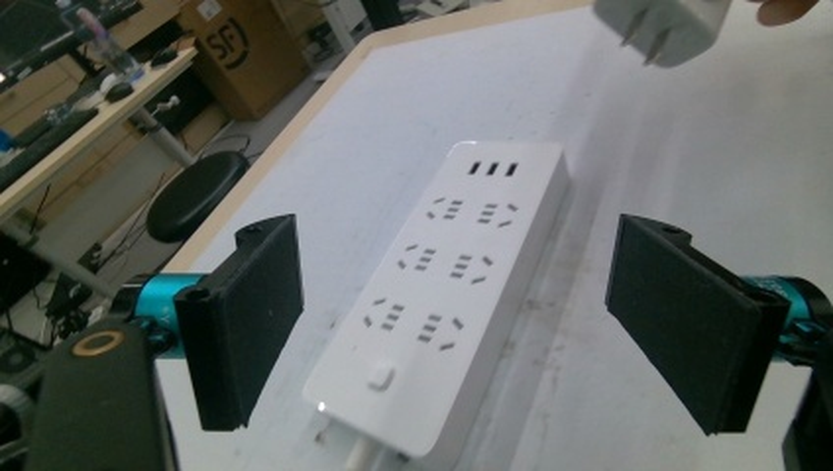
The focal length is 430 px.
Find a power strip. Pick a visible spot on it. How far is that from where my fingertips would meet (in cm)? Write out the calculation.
Where the fingertips would meet: at (453, 263), depth ≈ 11.4 cm
Power strip: at (399, 377), depth ≈ 21.6 cm
Ahead = object depth − fingertip depth = 21.6 − 11.4 = 10.2 cm
Right of the fingertips ≈ -1.8 cm
Down from the fingertips ≈ 6.5 cm
Total distance = √(ahead² + right² + down²) = √(10.2² + (-1.8)² + 6.5²) = 12.2 cm
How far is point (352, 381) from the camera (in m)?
0.225
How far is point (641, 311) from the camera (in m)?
0.094
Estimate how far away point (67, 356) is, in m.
0.060
